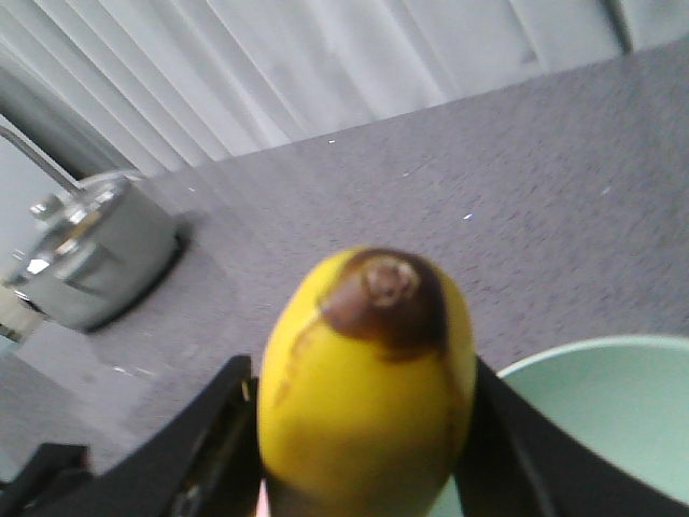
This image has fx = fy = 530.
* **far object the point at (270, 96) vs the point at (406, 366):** the point at (270, 96)
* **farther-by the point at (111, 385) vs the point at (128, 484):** 65.6 cm
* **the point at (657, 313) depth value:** 34.8 cm
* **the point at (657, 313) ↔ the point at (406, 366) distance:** 33.8 cm
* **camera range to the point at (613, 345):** 24.4 cm
